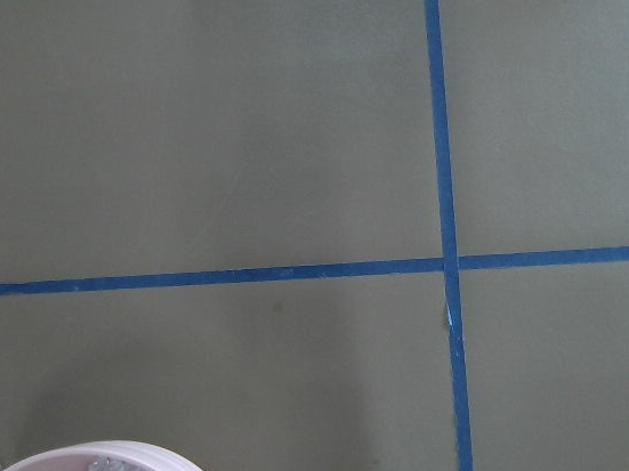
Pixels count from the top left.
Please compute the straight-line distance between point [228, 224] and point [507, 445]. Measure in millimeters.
Around 257 mm.
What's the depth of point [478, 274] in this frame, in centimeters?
Around 38.2 cm.
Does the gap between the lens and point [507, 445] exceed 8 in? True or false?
True.
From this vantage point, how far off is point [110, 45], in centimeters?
Around 42.5 cm.
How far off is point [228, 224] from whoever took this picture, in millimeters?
Around 407 mm.
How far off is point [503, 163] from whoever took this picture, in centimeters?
Around 38.3 cm.
